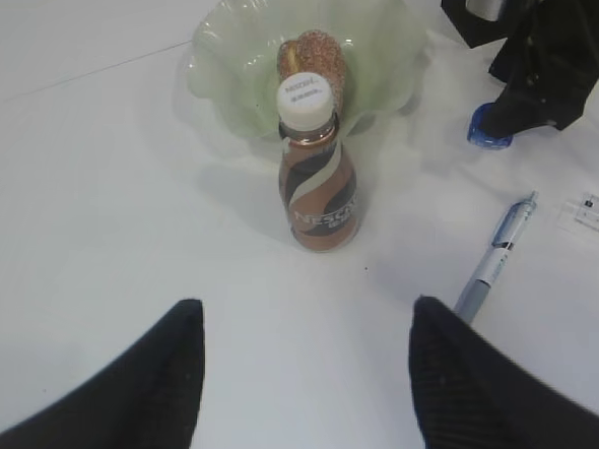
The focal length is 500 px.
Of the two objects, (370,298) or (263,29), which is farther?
(263,29)

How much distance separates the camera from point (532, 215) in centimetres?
40.2

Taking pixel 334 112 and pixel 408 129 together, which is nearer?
pixel 334 112

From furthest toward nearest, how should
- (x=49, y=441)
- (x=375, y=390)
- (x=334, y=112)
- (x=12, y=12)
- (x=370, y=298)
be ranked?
(x=12, y=12)
(x=370, y=298)
(x=375, y=390)
(x=334, y=112)
(x=49, y=441)

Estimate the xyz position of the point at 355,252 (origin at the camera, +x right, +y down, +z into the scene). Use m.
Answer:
(0.046, 0.023, 0.405)

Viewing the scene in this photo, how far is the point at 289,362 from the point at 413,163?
0.657 ft

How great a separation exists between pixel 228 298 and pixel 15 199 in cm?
23.6

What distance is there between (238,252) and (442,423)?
32.8 cm

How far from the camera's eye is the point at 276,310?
39.0 cm

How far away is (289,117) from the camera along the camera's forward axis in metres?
0.28

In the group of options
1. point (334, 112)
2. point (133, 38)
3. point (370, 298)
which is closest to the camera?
point (334, 112)

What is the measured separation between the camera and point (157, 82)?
52.0 centimetres

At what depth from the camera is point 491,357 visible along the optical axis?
92 mm

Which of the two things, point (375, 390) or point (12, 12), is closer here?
point (375, 390)

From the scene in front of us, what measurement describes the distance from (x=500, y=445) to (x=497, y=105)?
358 mm

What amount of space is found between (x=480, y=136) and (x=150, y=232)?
298mm

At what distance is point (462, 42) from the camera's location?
0.50 meters

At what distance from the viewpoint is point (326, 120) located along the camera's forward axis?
28.6 cm

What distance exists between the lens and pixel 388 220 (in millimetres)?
415

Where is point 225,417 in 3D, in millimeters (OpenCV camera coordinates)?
(-52, 135, 360)

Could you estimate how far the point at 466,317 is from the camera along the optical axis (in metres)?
0.36

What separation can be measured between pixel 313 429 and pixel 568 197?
0.27 m

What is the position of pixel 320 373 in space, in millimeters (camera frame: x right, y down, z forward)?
(15, 107, 365)
